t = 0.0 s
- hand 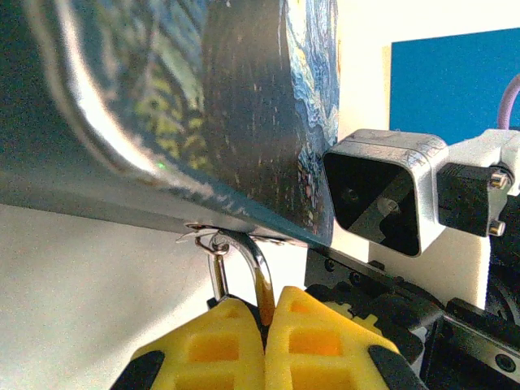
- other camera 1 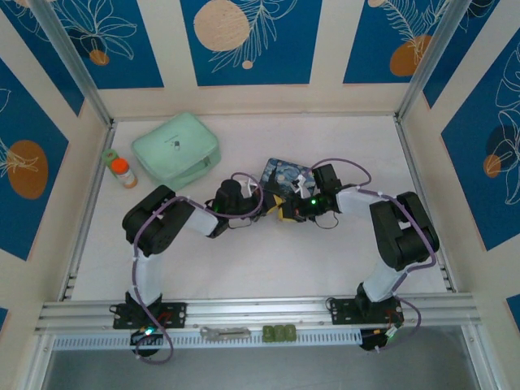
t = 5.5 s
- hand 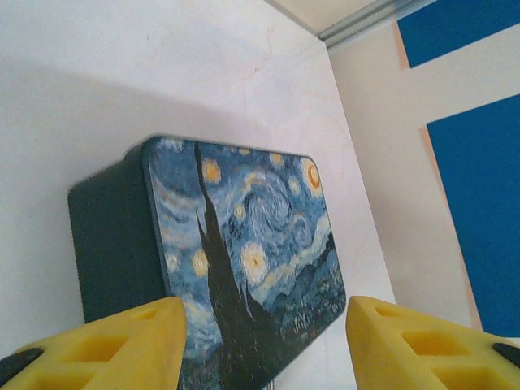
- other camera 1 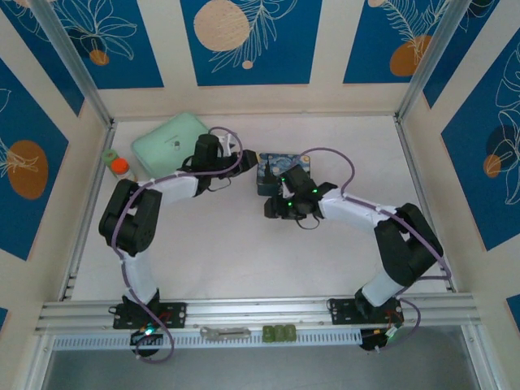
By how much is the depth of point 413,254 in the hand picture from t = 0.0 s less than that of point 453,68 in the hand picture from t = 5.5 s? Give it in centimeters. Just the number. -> 44.0
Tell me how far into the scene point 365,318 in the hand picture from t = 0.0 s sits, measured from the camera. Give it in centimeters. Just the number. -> 12.6
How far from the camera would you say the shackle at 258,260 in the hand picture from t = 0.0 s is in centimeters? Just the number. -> 9.0
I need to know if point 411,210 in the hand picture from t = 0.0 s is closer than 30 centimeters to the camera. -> yep
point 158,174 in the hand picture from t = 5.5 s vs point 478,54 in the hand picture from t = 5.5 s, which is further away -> point 478,54 in the hand picture from t = 5.5 s
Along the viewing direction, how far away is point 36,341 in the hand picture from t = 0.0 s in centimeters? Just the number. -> 9.4
